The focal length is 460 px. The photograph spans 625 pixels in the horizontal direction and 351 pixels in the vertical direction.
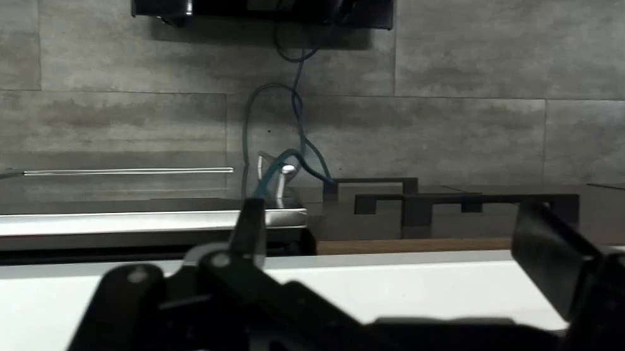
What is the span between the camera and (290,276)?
0.404 meters

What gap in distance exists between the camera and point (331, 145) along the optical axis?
1323 millimetres

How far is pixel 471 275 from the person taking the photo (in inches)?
16.80

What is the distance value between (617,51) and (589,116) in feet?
0.695

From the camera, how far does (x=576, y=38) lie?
1399 mm

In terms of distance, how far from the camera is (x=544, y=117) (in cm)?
141.0

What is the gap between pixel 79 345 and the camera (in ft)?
0.280

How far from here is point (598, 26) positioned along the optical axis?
4.608 feet

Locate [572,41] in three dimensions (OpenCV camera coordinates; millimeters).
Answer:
(778, -403, 1399)

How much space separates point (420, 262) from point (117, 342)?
370mm

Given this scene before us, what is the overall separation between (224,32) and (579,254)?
124.7cm

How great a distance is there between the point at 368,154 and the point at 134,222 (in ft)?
3.195

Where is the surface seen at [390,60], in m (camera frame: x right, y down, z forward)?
(0.223, -0.332, 1.329)

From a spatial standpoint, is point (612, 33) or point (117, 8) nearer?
point (117, 8)

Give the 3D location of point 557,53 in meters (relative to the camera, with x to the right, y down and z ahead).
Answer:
(0.730, -0.366, 1.396)

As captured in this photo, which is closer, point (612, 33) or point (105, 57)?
point (105, 57)

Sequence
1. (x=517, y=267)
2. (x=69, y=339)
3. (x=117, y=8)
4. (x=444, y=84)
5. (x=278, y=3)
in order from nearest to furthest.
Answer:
1. (x=69, y=339)
2. (x=517, y=267)
3. (x=278, y=3)
4. (x=117, y=8)
5. (x=444, y=84)

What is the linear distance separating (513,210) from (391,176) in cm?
75.4

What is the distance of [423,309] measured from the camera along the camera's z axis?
421 millimetres

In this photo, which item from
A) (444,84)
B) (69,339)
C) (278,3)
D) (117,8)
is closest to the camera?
(69,339)

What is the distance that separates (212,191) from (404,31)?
70.7 centimetres

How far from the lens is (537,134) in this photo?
141.2cm
